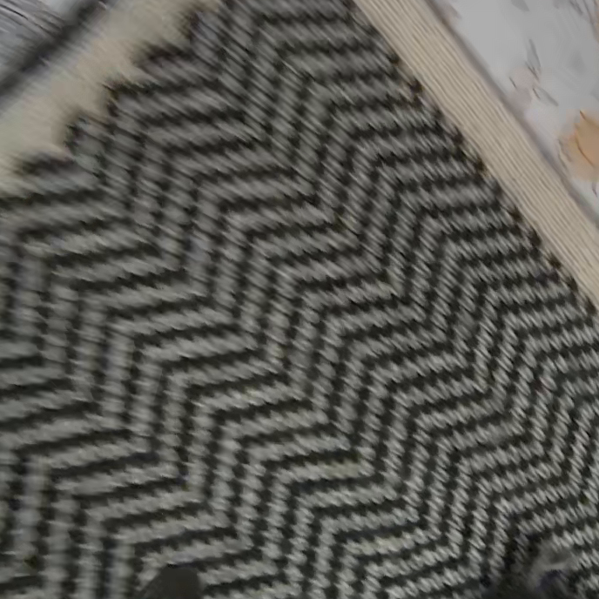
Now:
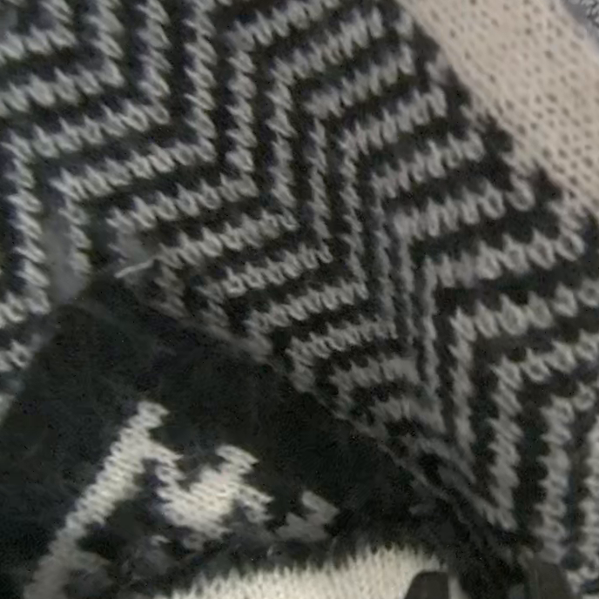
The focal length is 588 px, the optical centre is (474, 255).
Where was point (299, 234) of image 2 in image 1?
out of view
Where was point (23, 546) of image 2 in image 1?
out of view
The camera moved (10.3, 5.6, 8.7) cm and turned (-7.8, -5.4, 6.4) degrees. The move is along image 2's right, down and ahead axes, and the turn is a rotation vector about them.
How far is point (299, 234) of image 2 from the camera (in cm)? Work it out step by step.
Same point in image 1: out of view, so can't triangulate
Depth by eye ≈ 11.0 cm
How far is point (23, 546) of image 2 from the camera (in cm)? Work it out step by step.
Same point in image 1: out of view, so can't triangulate
Depth by eye ≈ 11.2 cm
